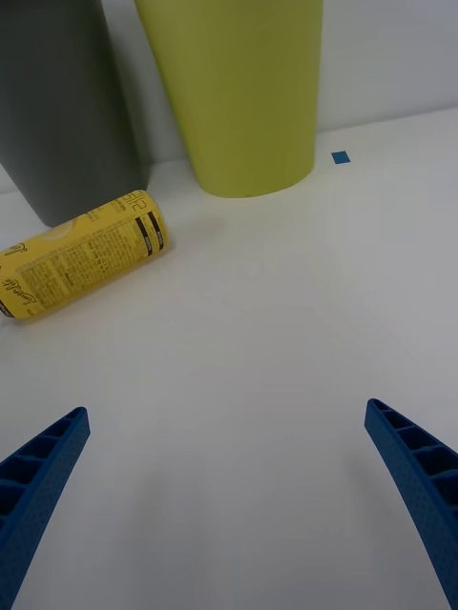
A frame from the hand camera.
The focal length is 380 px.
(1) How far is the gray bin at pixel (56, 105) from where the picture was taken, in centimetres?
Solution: Maybe 37.9 cm.
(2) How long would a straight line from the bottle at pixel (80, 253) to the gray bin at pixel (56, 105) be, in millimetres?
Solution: That's roughly 170 mm.
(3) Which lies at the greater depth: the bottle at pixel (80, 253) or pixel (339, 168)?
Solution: Pixel (339, 168) lies farther out.
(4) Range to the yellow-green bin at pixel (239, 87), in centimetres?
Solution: I'd say 35.9 cm.
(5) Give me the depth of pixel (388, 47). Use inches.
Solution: Close to 19.4 in.
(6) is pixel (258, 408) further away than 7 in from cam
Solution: Yes.
